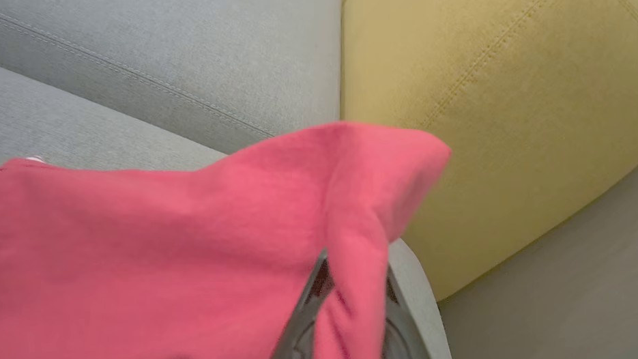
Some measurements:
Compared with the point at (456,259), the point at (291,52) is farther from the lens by 4.8 inches.
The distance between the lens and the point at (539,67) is 13.2 inches.
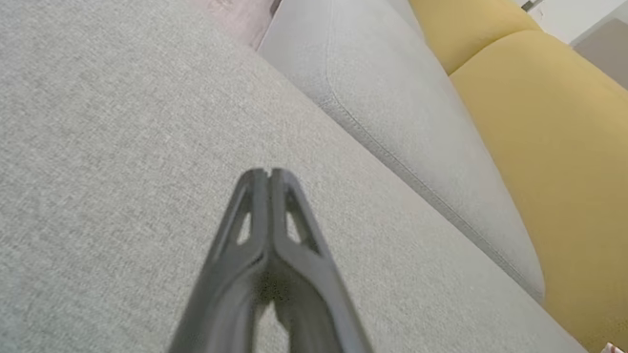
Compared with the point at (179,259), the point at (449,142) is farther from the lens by 23.8 inches.
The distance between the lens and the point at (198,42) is 12.5 inches.
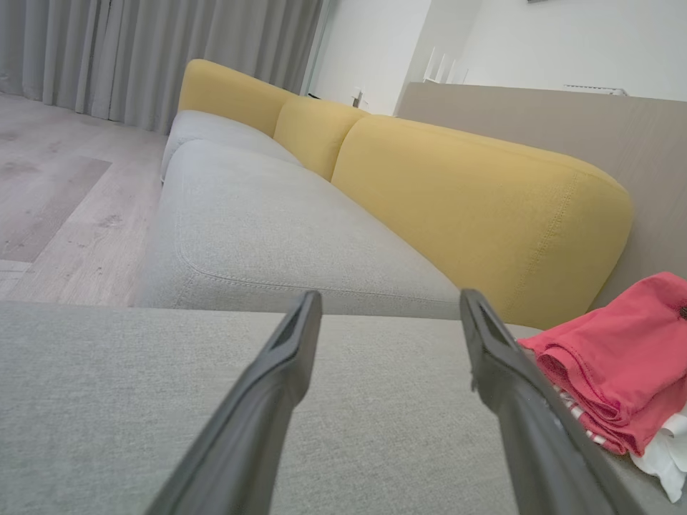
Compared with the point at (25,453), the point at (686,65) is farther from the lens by 28.2 inches.
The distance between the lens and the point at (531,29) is 55.8 inches.
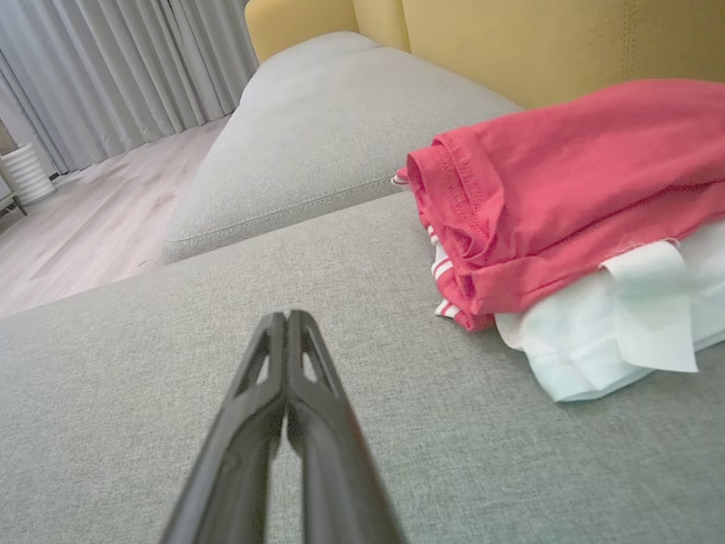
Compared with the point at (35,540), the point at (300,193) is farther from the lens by 16.1 inches.
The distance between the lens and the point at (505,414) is 7.5 inches.
